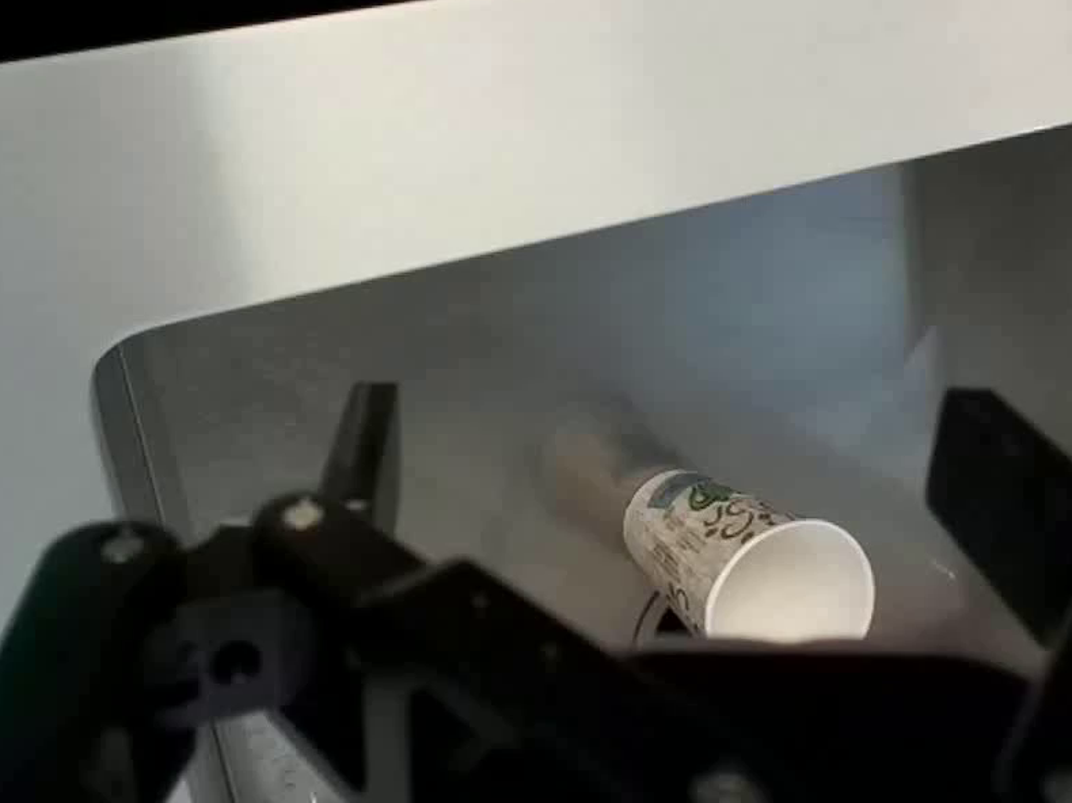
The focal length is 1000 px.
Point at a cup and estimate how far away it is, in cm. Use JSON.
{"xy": [734, 552], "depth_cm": 43.9}
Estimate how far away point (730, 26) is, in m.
0.354
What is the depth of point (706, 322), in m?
0.544
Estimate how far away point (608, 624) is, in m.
0.554
